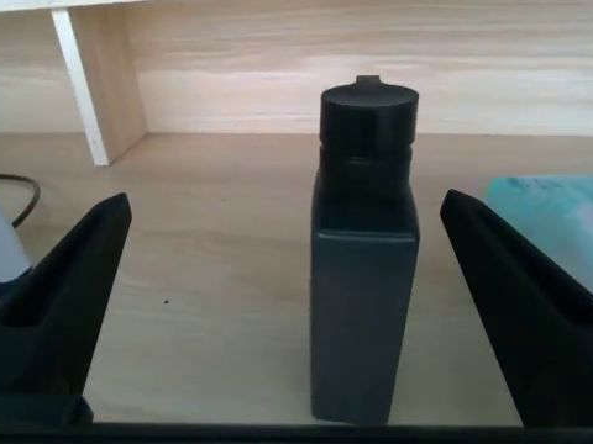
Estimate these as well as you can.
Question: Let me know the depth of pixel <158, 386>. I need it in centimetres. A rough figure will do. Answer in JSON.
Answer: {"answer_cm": 22}

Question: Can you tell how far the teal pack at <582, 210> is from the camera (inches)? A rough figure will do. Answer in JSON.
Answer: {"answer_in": 8}

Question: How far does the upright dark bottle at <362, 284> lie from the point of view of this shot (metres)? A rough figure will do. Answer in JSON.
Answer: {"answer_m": 0.13}

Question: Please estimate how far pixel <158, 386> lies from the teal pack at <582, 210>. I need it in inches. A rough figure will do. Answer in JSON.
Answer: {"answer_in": 9}

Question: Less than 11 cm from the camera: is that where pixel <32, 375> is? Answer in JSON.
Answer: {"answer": true}

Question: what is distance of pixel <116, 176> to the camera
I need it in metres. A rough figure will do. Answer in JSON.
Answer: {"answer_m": 0.42}

